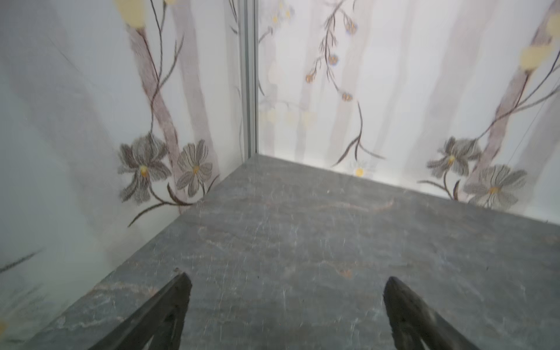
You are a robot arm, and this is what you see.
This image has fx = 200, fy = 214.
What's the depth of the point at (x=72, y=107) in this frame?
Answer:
21.7cm from the camera.
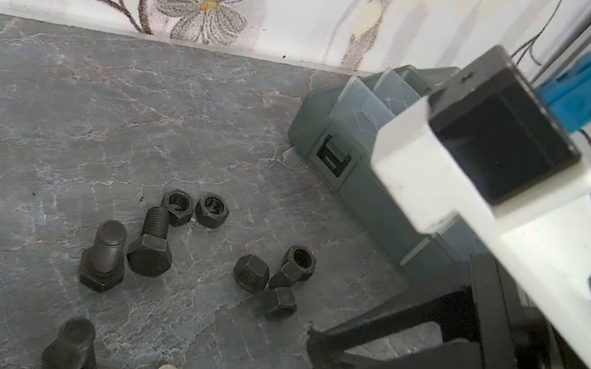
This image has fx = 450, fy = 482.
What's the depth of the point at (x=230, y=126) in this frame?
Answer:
38.7cm from the camera.
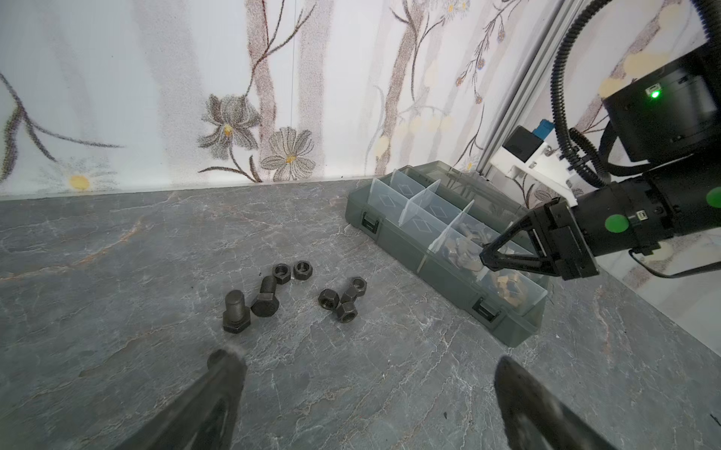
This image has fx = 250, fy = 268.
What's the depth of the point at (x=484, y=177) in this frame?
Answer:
79.6cm from the camera.
